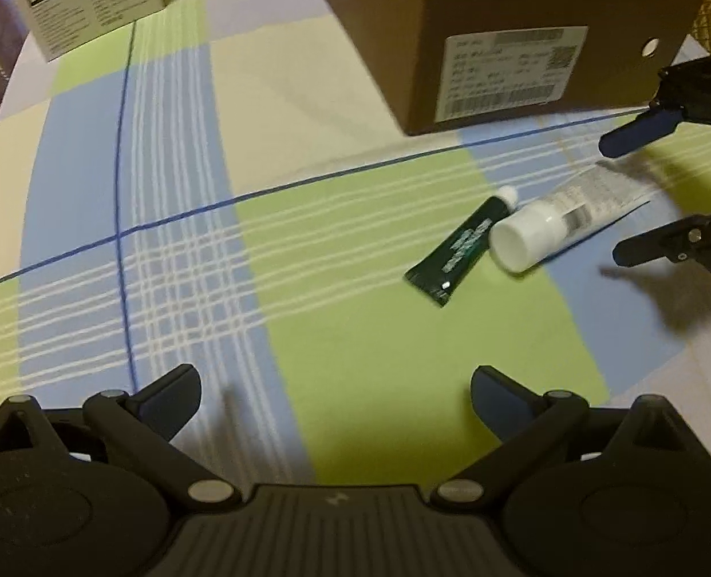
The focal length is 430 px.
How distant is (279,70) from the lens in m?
0.269

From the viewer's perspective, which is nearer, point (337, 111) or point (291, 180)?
point (291, 180)

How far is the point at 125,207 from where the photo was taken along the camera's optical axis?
8.65 inches

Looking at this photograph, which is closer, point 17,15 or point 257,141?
point 257,141

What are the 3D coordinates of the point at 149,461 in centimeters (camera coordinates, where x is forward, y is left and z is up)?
(6.6, 3.6, -3.2)

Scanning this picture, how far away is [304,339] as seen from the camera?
19.3 centimetres

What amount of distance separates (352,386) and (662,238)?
16.2 centimetres

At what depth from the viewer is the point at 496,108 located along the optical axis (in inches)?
9.45

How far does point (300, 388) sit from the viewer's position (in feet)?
0.602

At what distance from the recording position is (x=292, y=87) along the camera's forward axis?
261 millimetres

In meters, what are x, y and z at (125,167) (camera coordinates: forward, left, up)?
(0.232, 0.144, 0.075)

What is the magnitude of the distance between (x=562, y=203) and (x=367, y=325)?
0.387 ft

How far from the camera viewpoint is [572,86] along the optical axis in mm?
236

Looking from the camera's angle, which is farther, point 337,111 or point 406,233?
point 337,111

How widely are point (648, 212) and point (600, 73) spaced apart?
0.100 meters

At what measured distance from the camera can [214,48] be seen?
281 mm

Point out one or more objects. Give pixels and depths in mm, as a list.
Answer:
- box (493, 16): 172 mm

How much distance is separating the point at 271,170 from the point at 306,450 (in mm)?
151
